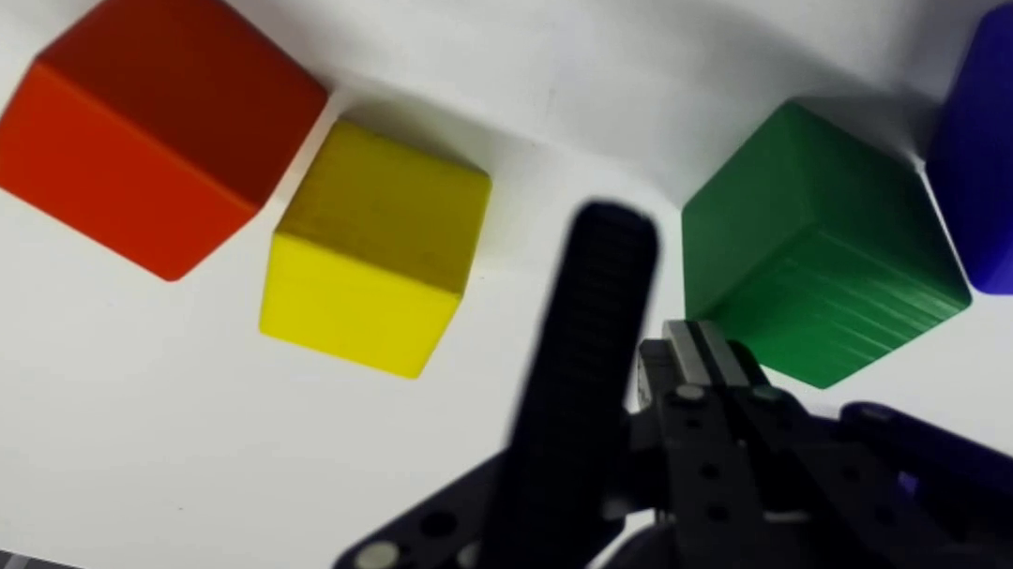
To grasp the yellow cube at pixel [377, 236], what opening width is needed?
Answer:
4.9 cm
When you look at this picture and think about how far things are from the camera, which would you say is nearer, the red cube at pixel [153, 125] or the yellow cube at pixel [377, 236]?
Answer:
The red cube
